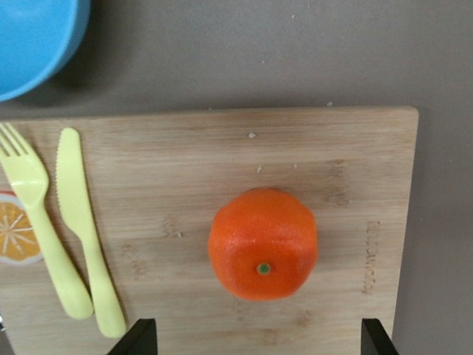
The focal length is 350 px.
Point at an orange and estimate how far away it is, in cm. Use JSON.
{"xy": [262, 245], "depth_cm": 20.6}
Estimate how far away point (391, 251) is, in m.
0.276
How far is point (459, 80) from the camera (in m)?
0.243
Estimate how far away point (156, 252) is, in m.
0.265
